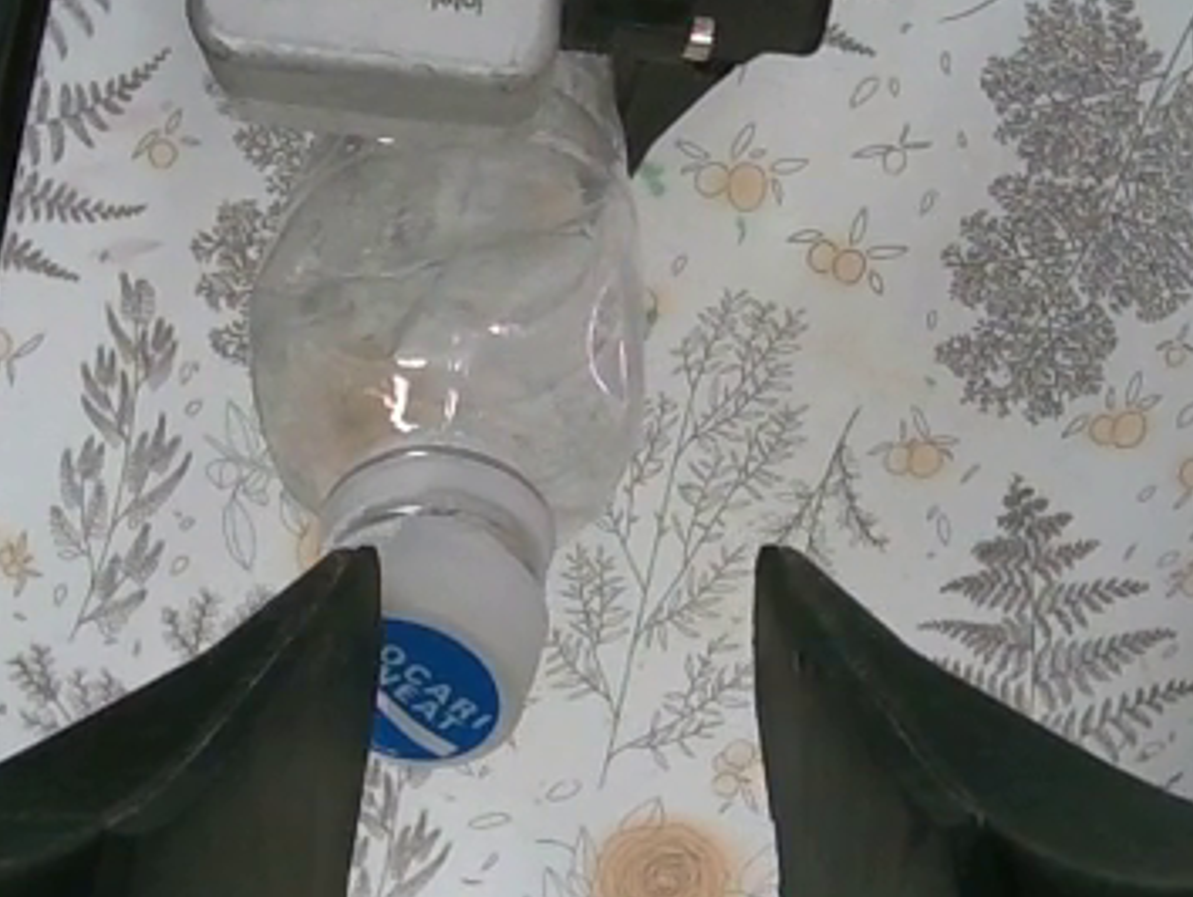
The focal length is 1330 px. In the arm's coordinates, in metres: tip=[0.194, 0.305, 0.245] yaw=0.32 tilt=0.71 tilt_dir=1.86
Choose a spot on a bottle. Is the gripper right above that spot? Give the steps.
Bottle: at (446, 311)
Spot straight below the gripper: (562, 514)
Offset right in the picture ≈ -0.016 m
Offset up in the picture ≈ 0.026 m
Picture right, in the arm's axes = (cos(yaw), sin(yaw)) = (cos(0.32), sin(0.32)) = (0.949, 0.315)
Picture up, in the arm's axes = (-sin(yaw), cos(yaw)) = (-0.315, 0.949)
Move = offset right × picture right + offset up × picture up = -0.016 × (0.949, 0.315) + 0.026 × (-0.315, 0.949) = (-0.023, 0.020) m
Goal = tip + move = (0.194, 0.305) + (-0.023, 0.020) = (0.171, 0.325) m
Length of the move = √((-0.023)² + 0.020²) = 0.030 m
Lined up (within 0.02 m)? 0.030 ≥ 0.02, so no
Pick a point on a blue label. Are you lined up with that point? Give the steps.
Blue label: at (436, 706)
Spot straight below the gripper: (562, 514)
Offset right in the picture ≈ -0.016 m
Offset up in the picture ≈ -0.020 m
Picture right, in the arm's axes = (cos(yaw), sin(yaw)) = (cos(0.32), sin(0.32)) = (0.949, 0.315)
Picture up, in the arm's axes = (-sin(yaw), cos(yaw)) = (-0.315, 0.949)
Move = offset right × picture right + offset up × picture up = -0.016 × (0.949, 0.315) + (-0.020) × (-0.315, 0.949) = (-0.009, -0.024) m
Goal = tip + move = (0.194, 0.305) + (-0.009, -0.024) = (0.185, 0.281) m
Length of the move = √((-0.009)² + (-0.024)²) = 0.026 m
Lined up (within 0.02 m)? 0.026 ≥ 0.02, so no
